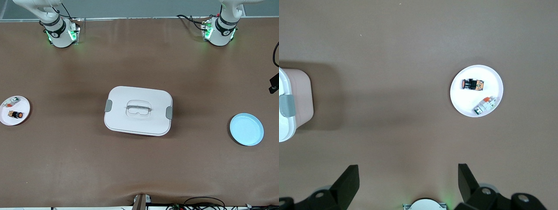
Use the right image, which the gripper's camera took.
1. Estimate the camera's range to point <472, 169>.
26.8 in.
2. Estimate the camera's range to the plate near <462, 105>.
24.3 in.
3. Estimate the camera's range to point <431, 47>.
22.8 in.
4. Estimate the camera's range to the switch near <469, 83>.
22.8 in.
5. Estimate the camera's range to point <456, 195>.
28.1 in.
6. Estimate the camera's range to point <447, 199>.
28.4 in.
